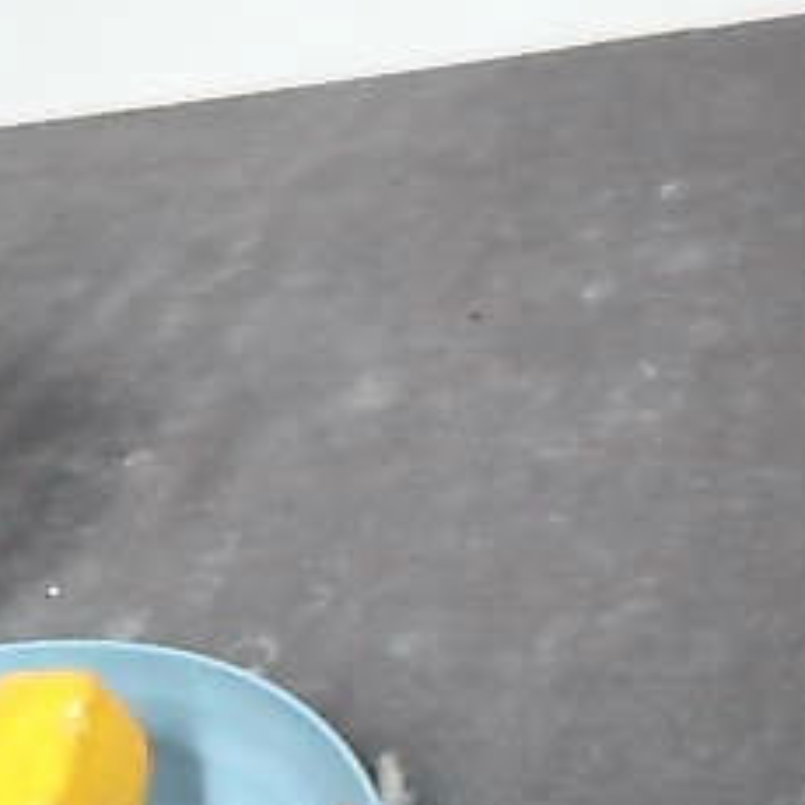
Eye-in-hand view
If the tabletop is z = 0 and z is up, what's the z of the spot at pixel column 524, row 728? 0.0 centimetres
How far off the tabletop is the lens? 21.6 centimetres
